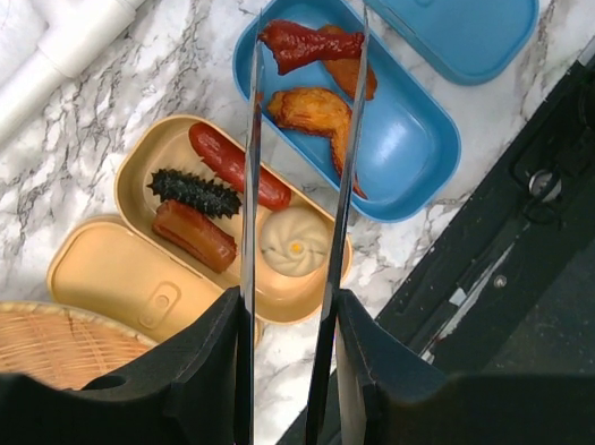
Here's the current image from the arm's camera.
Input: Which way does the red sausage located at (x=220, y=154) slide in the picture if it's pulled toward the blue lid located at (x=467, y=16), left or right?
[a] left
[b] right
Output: [b]
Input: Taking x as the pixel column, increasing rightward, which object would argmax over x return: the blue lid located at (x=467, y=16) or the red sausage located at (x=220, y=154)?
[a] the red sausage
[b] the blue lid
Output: [b]
